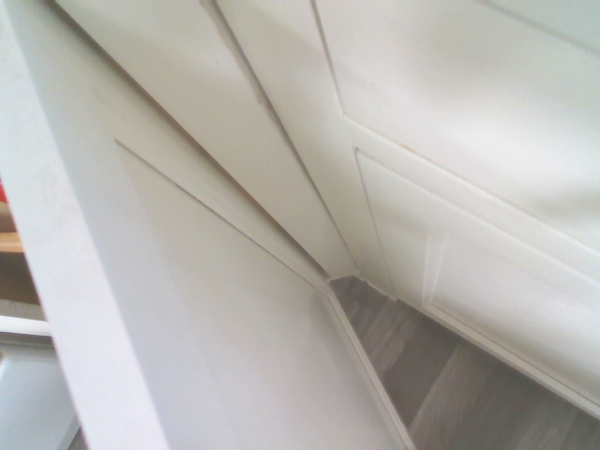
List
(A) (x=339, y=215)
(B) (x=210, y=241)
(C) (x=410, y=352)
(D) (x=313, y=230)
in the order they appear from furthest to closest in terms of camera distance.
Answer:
(C) (x=410, y=352) > (D) (x=313, y=230) > (A) (x=339, y=215) > (B) (x=210, y=241)

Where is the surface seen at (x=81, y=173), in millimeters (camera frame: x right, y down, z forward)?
(-64, -15, 169)

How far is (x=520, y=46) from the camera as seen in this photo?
0.467ft

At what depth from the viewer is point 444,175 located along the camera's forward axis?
258mm

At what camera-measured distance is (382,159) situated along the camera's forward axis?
0.956ft

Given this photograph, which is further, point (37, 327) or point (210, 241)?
point (37, 327)

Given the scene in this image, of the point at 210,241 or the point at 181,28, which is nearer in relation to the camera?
the point at 181,28

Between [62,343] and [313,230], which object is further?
[313,230]

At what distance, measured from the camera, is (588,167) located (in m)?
0.176

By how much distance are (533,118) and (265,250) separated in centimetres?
32.3

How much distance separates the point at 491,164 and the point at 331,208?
300 millimetres

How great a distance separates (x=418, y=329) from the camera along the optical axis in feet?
2.971

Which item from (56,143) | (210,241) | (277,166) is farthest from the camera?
(277,166)

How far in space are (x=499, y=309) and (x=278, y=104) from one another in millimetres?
293

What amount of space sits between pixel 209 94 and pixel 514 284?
227mm

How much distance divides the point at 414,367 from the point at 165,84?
721mm

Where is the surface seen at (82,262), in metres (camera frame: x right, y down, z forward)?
(-0.058, 0.010, 0.151)

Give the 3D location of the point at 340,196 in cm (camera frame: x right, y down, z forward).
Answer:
(3.2, -2.3, 43.6)

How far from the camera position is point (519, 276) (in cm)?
34.3

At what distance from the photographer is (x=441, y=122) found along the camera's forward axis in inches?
8.24

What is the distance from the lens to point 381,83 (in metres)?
0.209

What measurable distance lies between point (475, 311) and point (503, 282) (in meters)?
0.214

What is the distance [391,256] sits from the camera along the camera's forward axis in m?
0.557
